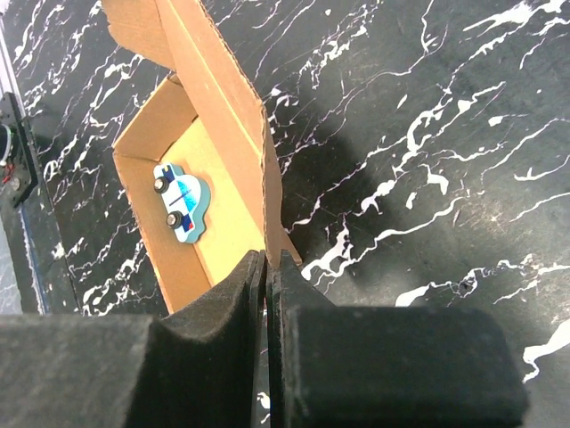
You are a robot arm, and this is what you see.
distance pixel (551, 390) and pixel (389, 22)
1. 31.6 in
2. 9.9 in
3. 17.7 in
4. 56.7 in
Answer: 2.
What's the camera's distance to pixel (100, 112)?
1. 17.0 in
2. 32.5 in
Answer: 1.
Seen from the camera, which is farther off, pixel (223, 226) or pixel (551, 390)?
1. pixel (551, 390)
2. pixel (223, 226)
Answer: 2.
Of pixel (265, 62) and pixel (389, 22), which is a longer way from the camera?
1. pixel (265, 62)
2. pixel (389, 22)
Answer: 1.
